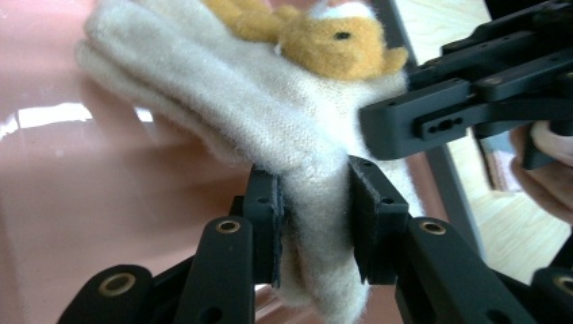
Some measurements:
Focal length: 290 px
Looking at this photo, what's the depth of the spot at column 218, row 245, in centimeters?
6.3 centimeters
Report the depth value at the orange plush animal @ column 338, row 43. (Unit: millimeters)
115 millimeters
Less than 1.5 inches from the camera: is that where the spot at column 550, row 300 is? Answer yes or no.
no
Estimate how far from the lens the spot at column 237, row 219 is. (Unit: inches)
2.8 inches
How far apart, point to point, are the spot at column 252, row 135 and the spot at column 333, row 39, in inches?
2.3 inches
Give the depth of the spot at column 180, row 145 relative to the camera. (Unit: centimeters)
17.0 centimeters
